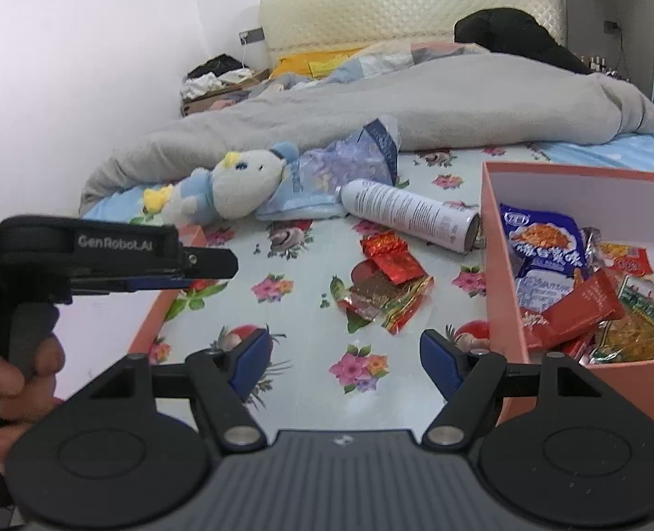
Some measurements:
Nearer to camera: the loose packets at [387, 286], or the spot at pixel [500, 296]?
spot at pixel [500, 296]
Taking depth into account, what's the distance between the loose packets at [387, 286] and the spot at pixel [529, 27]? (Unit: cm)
116.3
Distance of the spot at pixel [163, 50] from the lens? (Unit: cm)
153.5
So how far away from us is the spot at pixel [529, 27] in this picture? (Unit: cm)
85.4
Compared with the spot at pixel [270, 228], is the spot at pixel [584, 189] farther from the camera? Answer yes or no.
no
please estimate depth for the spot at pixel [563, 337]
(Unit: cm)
26.4
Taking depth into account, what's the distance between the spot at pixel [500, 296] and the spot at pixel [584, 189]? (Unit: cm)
24.4
